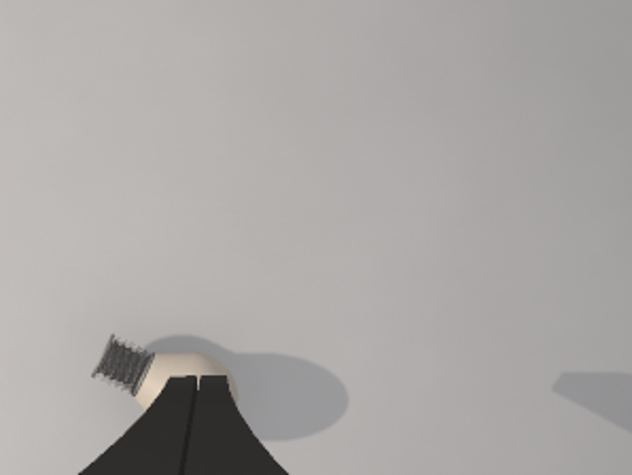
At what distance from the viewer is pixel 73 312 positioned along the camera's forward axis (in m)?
0.193

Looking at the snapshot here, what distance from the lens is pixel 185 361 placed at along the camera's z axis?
18.3 centimetres

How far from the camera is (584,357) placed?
0.244 meters

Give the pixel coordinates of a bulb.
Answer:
[155, 370]

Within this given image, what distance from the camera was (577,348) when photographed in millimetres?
244

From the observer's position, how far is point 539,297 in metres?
0.242

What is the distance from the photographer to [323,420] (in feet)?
0.698

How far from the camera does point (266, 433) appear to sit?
0.207 meters
